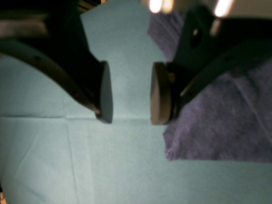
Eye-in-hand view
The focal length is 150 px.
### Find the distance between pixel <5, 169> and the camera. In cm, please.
Approx. 54.9 centimeters.

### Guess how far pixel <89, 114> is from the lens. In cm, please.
Approx. 27.7 centimeters.

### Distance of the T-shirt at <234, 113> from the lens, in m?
Approx. 0.151 meters.

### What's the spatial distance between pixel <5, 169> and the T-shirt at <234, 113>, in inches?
Approx. 29.1 inches.

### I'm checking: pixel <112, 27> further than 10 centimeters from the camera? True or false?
True.

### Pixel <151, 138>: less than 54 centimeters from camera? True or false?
True.

